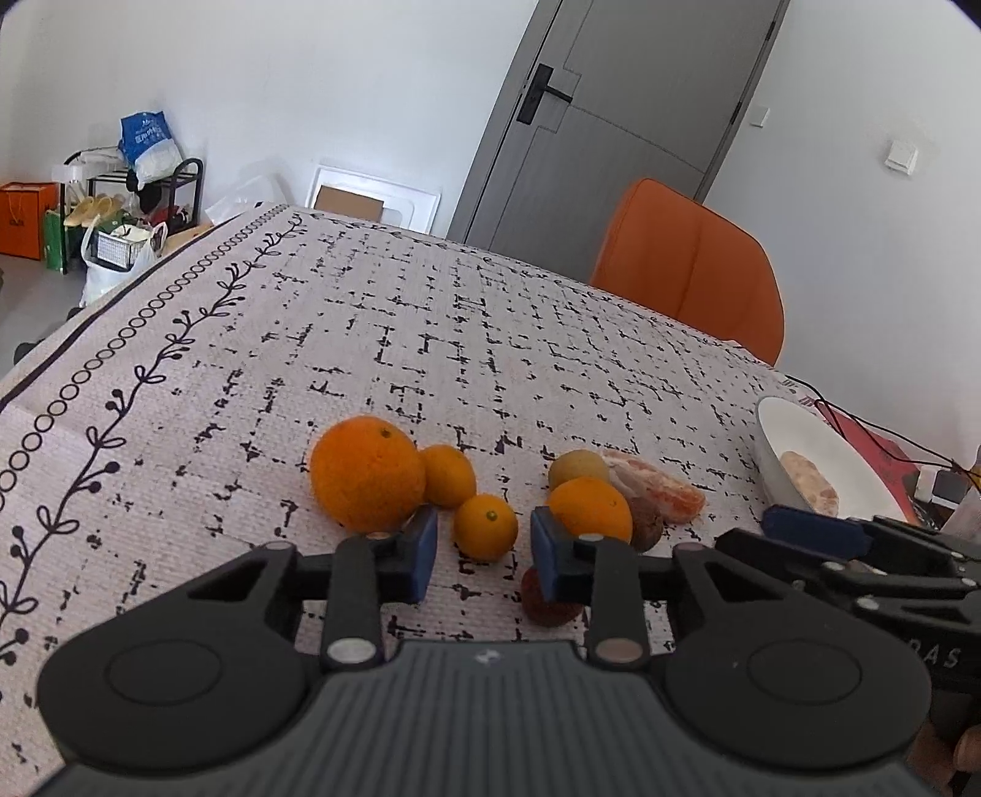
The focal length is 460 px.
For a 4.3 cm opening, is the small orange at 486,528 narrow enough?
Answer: yes
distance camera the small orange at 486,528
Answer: 15.5 cm
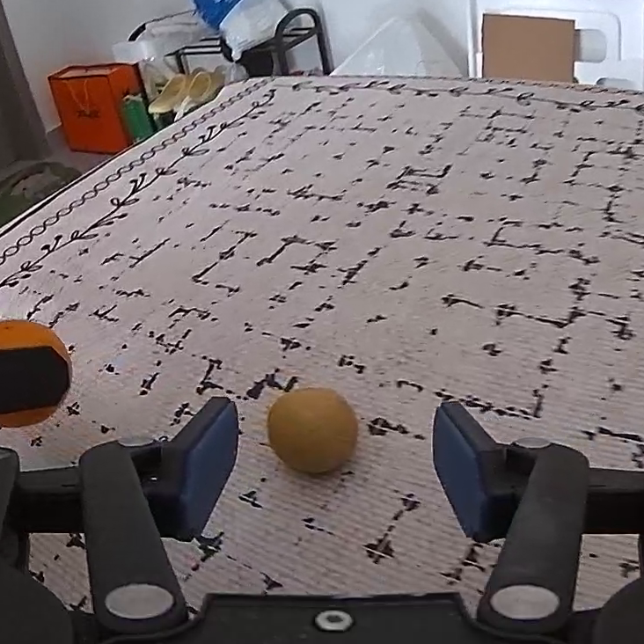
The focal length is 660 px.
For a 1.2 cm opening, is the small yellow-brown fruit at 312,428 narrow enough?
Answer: no
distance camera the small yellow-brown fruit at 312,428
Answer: 18.2 cm
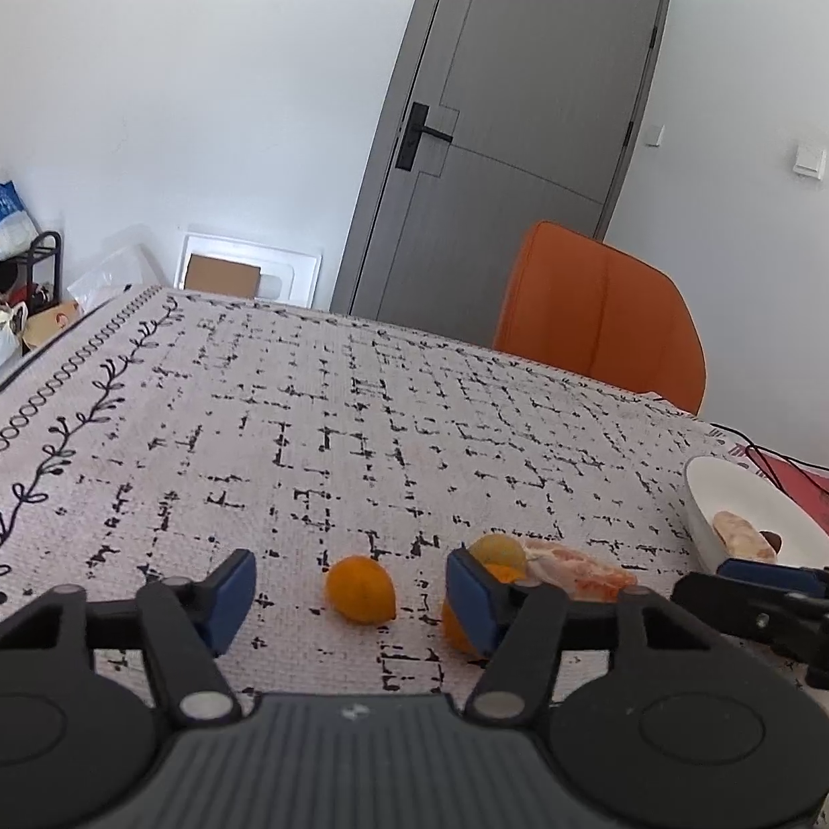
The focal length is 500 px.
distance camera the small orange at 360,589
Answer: 17.1 cm
